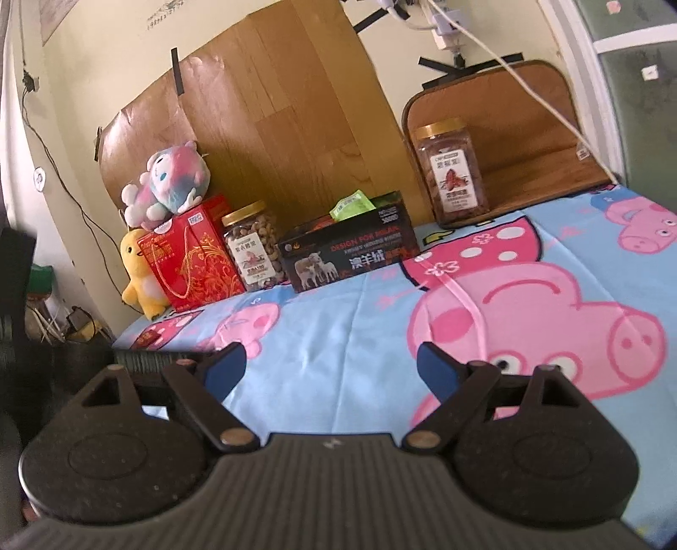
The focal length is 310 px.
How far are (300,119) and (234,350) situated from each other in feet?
1.79

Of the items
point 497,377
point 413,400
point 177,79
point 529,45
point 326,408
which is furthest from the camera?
point 177,79

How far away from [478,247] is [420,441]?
0.36 metres

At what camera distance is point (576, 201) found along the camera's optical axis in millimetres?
352

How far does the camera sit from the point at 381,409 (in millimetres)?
214

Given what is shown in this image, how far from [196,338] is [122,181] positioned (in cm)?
52.2

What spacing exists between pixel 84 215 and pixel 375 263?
859 millimetres

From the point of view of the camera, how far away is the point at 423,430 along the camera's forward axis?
2.29 inches

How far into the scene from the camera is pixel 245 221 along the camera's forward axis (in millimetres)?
542

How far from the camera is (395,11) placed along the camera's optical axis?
1.241 ft

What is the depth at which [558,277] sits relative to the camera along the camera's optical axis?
24.1 centimetres

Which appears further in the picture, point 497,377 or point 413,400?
point 413,400

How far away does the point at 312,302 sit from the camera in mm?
422

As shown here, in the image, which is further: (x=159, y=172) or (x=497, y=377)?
(x=159, y=172)

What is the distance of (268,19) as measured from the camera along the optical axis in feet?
1.54

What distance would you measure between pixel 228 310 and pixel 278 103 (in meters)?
0.40

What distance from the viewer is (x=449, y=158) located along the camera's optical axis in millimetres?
439

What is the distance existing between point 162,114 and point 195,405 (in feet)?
2.45

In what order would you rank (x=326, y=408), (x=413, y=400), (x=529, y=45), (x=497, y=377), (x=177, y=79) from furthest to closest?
(x=177, y=79), (x=529, y=45), (x=326, y=408), (x=413, y=400), (x=497, y=377)

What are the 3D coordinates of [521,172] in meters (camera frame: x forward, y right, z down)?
(0.495, 0.361, -0.186)

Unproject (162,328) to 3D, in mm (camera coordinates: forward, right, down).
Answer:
(580, -344, 120)

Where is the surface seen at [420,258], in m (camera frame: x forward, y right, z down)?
(0.412, 0.122, -0.016)
